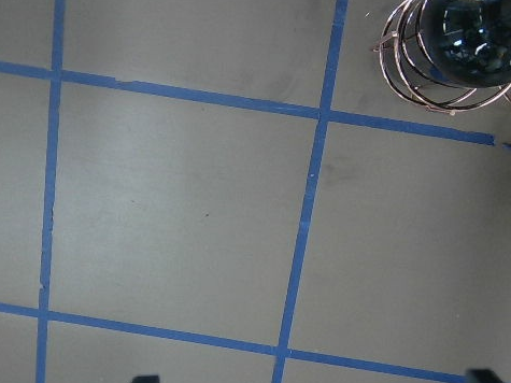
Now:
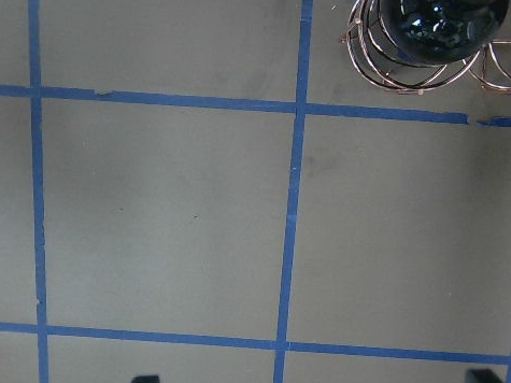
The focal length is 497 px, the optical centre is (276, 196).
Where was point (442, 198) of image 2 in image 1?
[460, 219]
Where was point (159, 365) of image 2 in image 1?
[158, 360]
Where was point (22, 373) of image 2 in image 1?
[19, 356]
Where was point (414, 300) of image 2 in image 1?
[421, 319]
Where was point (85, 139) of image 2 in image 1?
[102, 127]
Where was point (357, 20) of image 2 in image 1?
[394, 33]
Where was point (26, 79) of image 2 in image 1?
[47, 60]
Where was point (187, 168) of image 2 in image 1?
[203, 165]
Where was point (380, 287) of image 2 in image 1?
[387, 303]
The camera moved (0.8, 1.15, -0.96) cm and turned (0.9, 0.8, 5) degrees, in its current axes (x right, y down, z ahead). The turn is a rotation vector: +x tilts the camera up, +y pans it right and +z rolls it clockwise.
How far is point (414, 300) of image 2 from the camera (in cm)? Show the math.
Same point in image 1: (421, 319)
Lens distortion: small
Without the rotation = (421, 319) rotated by (-0.9, -0.8, -5) degrees = (425, 314)
Disparity in y = 314 − 300 = 14 px
Pixels from centre = 314 − 196 = 118 px
Depth = (focal length × move down − pixels from centre × move ahead) / disparity = (497 × 1.15 − 118 × (-0.96)) / 14 = (571.55 − (-113.28)) / 14 = 684.83 / 14 = 48.9 cm
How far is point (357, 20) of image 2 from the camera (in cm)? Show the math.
Same point in image 1: (394, 33)
Lens distortion: small
Without the rotation = (394, 33) rotated by (-0.9, -0.8, -5) degrees = (372, 33)
Disparity in x = 372 − 357 = 15 px
Pixels from centre = 372 − 276 = 96 px
Depth = (focal length × move right − pixels from centre × move ahead) / disparity = (497 × 0.8 − 96 × (-0.96)) / 15 = (397.6 − (-92.16)) / 15 = 489.76 / 15 = 32.7 cm
